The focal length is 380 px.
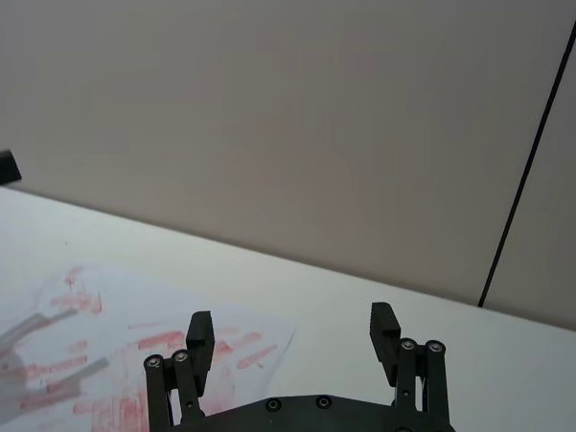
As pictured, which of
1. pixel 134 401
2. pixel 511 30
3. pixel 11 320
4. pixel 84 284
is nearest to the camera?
pixel 134 401

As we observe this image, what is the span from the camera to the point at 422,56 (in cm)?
34.9

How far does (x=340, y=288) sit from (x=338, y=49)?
0.250 m

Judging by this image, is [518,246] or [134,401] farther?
[518,246]

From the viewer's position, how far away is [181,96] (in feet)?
1.449

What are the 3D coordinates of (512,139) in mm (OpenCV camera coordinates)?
(209, -72, 352)

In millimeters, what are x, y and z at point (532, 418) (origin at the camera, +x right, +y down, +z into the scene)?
(195, 161, 296)

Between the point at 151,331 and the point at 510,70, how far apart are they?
0.406m

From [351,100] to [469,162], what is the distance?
0.132 m

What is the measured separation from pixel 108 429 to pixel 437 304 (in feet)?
1.064

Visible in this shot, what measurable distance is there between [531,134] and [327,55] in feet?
0.672

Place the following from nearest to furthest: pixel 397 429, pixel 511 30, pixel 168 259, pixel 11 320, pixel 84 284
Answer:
pixel 397 429 < pixel 511 30 < pixel 11 320 < pixel 84 284 < pixel 168 259

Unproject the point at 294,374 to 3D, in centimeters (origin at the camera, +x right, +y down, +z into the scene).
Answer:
(0.6, 13.7, 32.2)

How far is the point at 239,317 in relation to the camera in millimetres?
377

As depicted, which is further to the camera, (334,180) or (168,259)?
(168,259)

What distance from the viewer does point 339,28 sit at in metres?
0.361

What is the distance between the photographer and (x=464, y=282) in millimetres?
419

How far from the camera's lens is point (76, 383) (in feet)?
0.997

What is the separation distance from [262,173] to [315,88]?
11.5 cm

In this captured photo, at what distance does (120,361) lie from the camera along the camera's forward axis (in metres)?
0.324

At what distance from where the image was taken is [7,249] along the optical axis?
0.464 meters

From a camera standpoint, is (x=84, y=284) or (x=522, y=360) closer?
(x=522, y=360)

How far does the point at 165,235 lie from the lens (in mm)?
510
